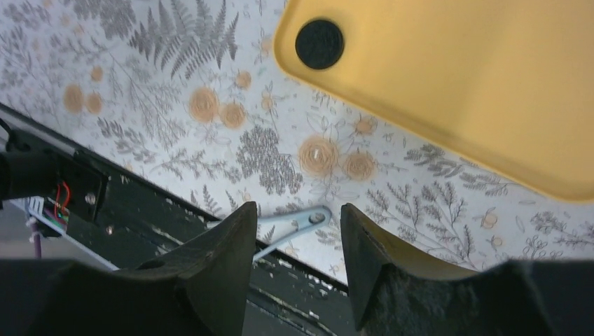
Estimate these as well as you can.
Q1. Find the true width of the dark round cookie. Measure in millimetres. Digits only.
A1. 46

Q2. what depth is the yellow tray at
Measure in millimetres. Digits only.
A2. 252

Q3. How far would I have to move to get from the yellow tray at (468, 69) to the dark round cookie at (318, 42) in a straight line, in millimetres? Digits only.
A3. 132

